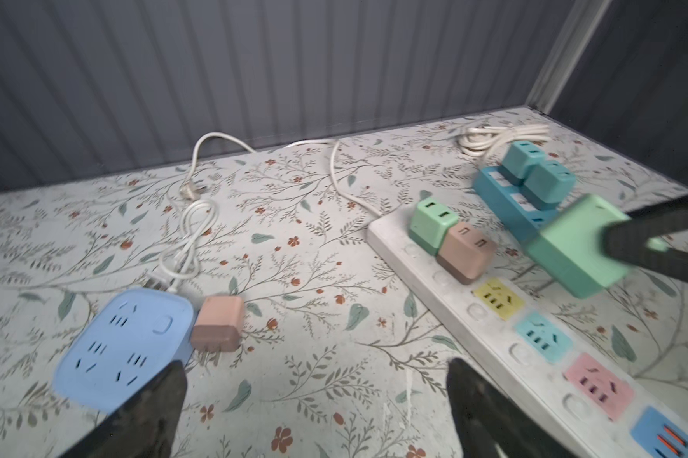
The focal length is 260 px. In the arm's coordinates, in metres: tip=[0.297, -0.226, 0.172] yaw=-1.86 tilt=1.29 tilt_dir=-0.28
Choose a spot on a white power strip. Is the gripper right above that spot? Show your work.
White power strip: at (568, 415)
Where the gripper would land: (319, 457)
Error right in the picture ≈ 0.183 m
Error up in the picture ≈ 0.016 m
Picture right, in the arm's axes = (cos(yaw), sin(yaw)) = (cos(-1.86), sin(-1.86)) = (-0.285, -0.958)
Picture up, in the arm's axes = (-sin(yaw), cos(yaw)) = (0.958, -0.285)
Move = error right × picture right + error up × picture up = 0.183 × (-0.285, -0.958) + 0.016 × (0.958, -0.285) = (-0.037, -0.180) m
Target = tip + move = (0.297, -0.226) + (-0.037, -0.180) = (0.260, -0.406) m
Length of the move = √((-0.037)² + (-0.180)²) = 0.184 m
Lined up (within 0.02 m)? 0.184 ≥ 0.02, so no
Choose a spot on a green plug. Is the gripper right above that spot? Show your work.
Green plug: at (433, 219)
Where the gripper would land: (319, 457)
Error right in the picture ≈ 0.120 m
Error up in the picture ≈ 0.164 m
Picture right, in the arm's axes = (cos(yaw), sin(yaw)) = (cos(-1.86), sin(-1.86)) = (-0.285, -0.958)
Picture up, in the arm's axes = (-sin(yaw), cos(yaw)) = (0.958, -0.285)
Move = error right × picture right + error up × picture up = 0.120 × (-0.285, -0.958) + 0.164 × (0.958, -0.285) = (0.123, -0.162) m
Target = tip + move = (0.297, -0.226) + (0.123, -0.162) = (0.420, -0.388) m
Length of the move = √(0.123² + (-0.162)²) = 0.203 m
Lined up (within 0.02 m)? 0.203 ≥ 0.02, so no
